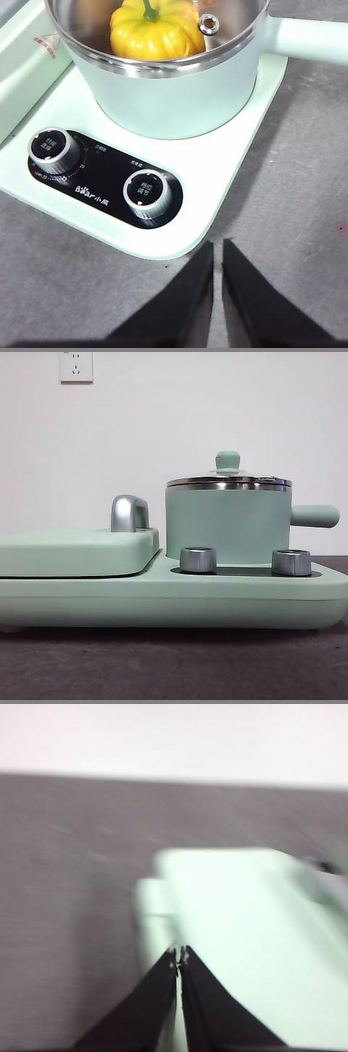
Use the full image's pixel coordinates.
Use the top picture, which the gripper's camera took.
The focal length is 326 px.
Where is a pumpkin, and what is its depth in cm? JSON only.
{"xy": [157, 27], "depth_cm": 26.1}
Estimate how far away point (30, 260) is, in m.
0.29
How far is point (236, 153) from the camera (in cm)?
27.3
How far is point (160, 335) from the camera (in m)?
0.07
